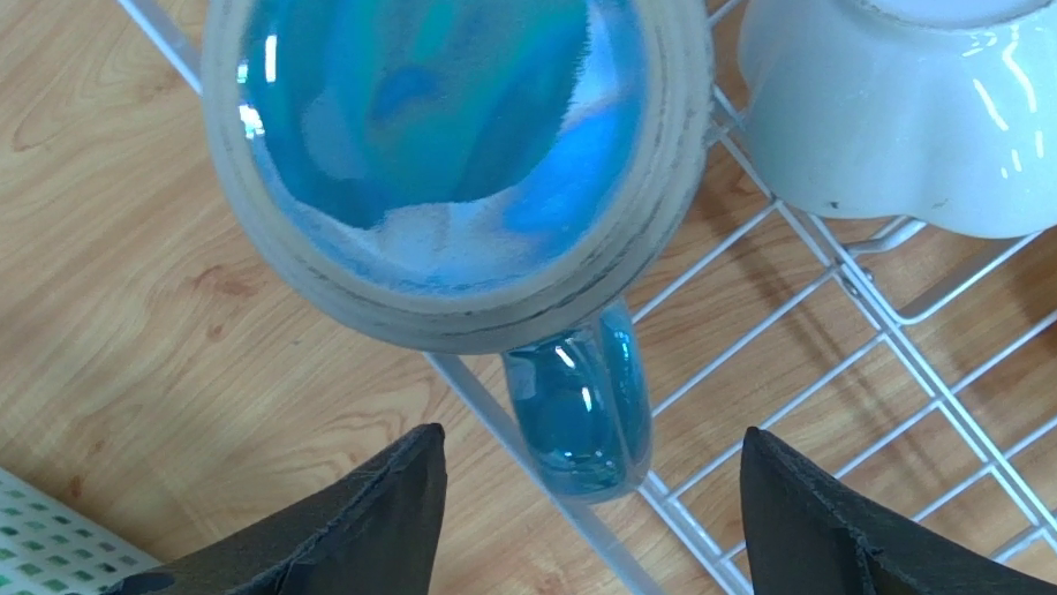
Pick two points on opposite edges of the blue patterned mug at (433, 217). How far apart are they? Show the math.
Real span ≈ 7.3 cm
Edge pixels: (238, 217), (681, 217)
Span in pixels = 681 - 238 = 443 px
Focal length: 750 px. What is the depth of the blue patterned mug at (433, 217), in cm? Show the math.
Depth = focal length * real span / span in pixels = 750 * 7.3 / 443 = 12.4 cm
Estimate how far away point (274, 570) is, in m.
0.078
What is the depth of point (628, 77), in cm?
11.2
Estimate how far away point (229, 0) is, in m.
0.114
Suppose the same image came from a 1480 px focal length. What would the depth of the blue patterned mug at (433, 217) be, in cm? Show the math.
Depth = focal length * real span / span in pixels = 1480 * 7.3 / 443 = 24.4 cm
